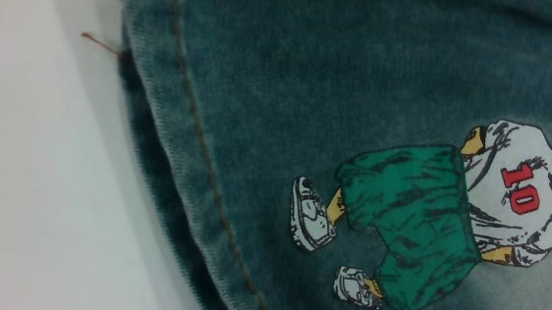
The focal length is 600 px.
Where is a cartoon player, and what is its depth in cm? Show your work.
Pixel: (450, 209)
Opposite edges: (410, 146), (445, 293)
Apparent size = sqrt((445 - 410)^2 + (293 - 146)^2) = 151 px
Real size ≈ 5.6 cm
Distance = focal length * real size / apparent size = 600 * 5.6 / 151 = 22.3 cm
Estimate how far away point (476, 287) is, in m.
0.230
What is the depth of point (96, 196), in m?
0.177
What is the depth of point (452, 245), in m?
0.228
